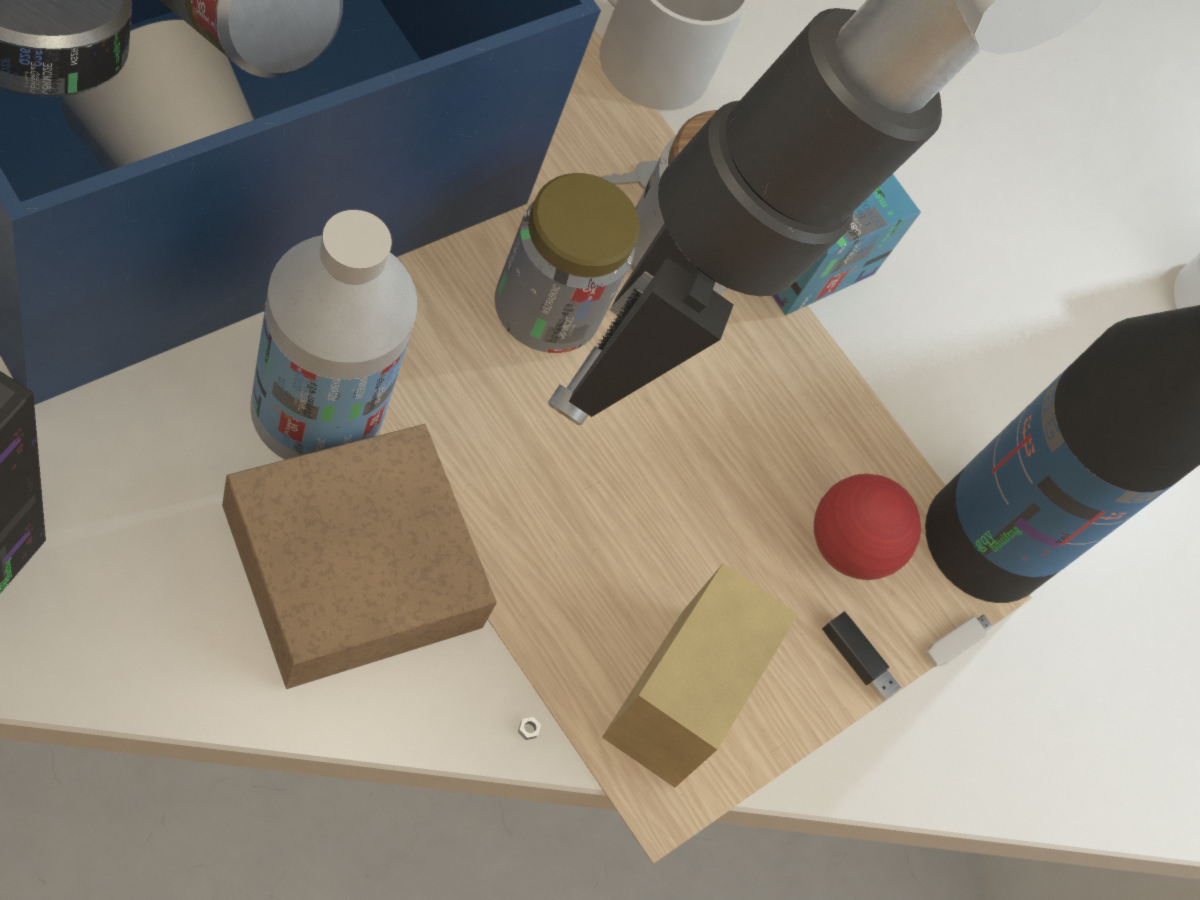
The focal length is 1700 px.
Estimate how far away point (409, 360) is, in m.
0.914
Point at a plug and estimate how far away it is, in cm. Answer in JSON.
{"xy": [958, 640], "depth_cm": 91.7}
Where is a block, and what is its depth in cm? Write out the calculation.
Position in the image: (700, 676)
Edge pixels: (645, 766), (759, 587)
Apparent size = √((759 − 645)² + (766 − 587)²) = 212 px
Physical size ≈ 10.5 cm
Distance = focal length × physical size / apparent size = 1700 × 10.5 / 212 = 84.2 cm
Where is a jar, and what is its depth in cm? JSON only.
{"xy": [567, 262], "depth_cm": 85.7}
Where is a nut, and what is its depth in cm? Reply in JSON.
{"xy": [531, 722], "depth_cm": 84.1}
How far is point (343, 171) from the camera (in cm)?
82.3
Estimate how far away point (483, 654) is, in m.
0.854
